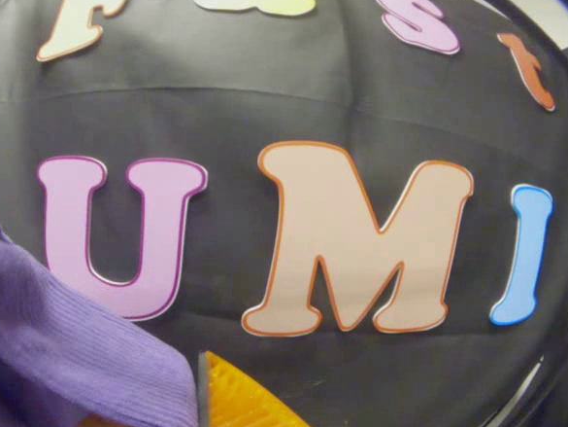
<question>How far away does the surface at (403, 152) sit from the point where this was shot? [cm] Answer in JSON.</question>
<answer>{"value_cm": 45.2}</answer>
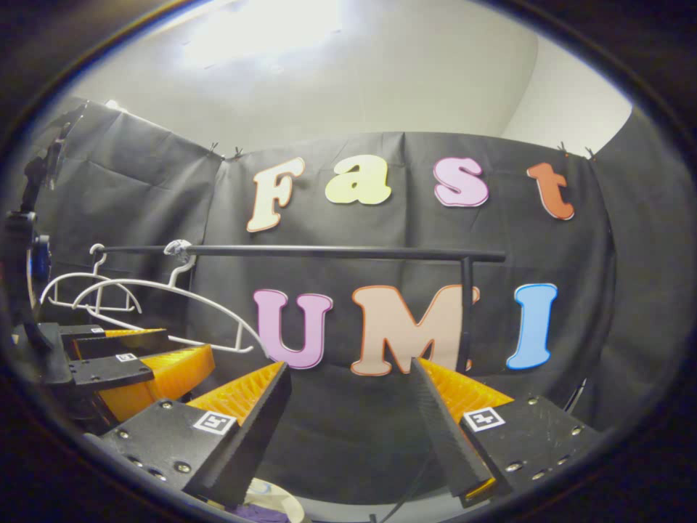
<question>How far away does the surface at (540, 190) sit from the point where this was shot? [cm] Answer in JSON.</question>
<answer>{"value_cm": 59.5}</answer>
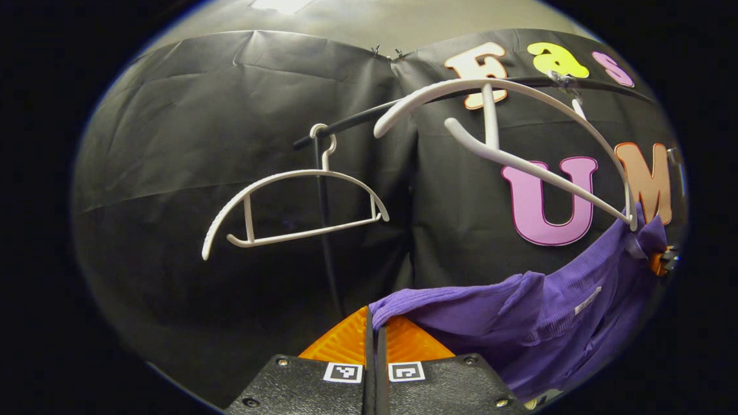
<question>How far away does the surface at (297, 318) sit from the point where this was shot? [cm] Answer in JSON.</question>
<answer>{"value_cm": 44.6}</answer>
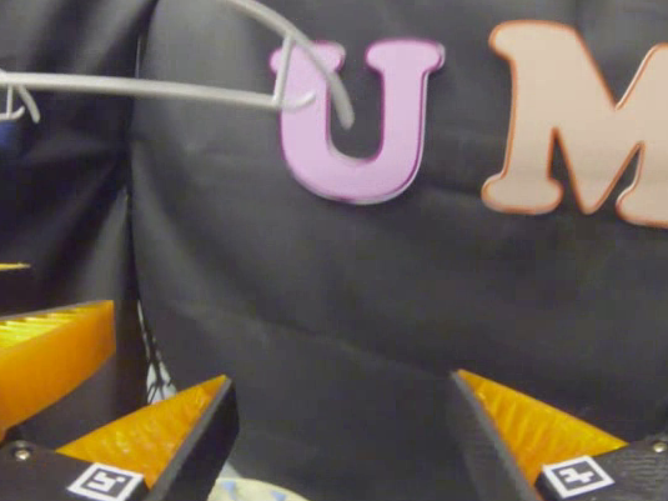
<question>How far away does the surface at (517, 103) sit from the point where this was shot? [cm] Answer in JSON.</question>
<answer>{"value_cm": 46.2}</answer>
